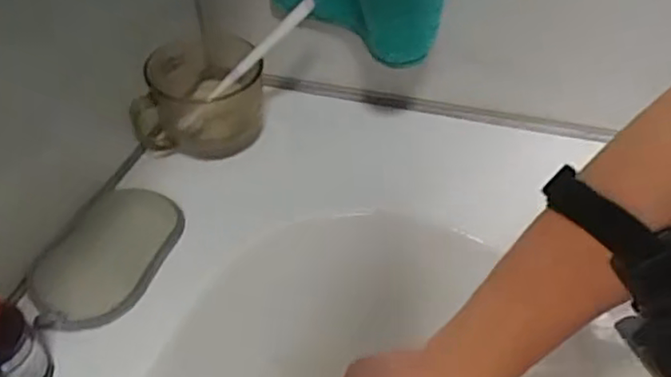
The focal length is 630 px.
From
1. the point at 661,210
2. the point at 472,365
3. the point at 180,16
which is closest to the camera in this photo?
the point at 661,210

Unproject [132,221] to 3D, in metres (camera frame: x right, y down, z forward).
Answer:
(-0.173, 0.028, 0.536)

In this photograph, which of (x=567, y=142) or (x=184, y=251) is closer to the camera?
(x=184, y=251)

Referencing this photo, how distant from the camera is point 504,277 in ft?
1.179

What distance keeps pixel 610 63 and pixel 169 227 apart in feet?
1.348

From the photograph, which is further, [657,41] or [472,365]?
[657,41]

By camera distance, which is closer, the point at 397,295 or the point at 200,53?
the point at 397,295

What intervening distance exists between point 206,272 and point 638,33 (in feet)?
1.360

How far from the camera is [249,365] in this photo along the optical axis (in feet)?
1.780

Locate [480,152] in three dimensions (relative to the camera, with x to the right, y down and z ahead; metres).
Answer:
(0.144, -0.036, 0.627)

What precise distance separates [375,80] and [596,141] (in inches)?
8.97

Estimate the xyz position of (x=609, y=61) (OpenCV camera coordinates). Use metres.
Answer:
(0.241, -0.111, 0.553)

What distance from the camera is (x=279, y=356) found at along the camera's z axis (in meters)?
0.551

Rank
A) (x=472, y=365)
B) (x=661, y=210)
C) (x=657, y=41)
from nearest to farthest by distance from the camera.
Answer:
1. (x=661, y=210)
2. (x=472, y=365)
3. (x=657, y=41)

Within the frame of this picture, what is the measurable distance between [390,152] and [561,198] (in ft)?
1.008

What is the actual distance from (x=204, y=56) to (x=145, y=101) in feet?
0.508

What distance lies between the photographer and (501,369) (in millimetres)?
359

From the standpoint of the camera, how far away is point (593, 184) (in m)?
0.332

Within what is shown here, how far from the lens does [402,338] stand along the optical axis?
561 mm

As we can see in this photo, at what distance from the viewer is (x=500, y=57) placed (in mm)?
561

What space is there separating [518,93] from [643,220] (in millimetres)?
304

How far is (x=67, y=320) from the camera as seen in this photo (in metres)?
0.464

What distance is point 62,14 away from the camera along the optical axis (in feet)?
2.349
